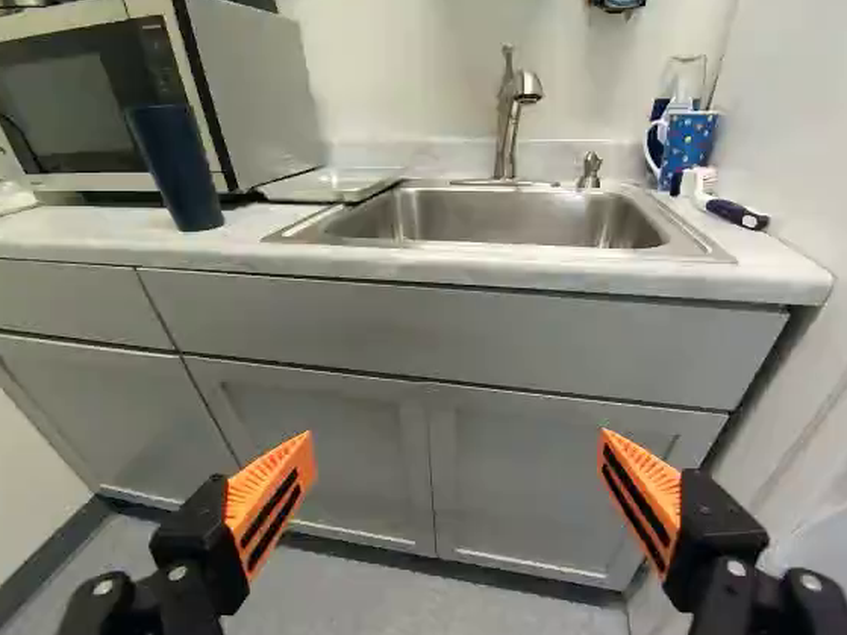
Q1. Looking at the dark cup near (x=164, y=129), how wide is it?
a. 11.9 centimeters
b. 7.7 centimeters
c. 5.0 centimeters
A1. b

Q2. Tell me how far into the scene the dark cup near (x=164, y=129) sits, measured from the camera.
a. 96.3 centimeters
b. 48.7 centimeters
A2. b

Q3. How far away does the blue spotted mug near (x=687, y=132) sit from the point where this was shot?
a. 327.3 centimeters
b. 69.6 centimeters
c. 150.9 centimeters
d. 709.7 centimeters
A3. b

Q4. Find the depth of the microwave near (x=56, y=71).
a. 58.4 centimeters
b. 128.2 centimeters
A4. a

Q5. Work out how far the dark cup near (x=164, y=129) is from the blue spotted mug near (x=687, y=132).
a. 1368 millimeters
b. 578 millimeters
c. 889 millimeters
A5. c

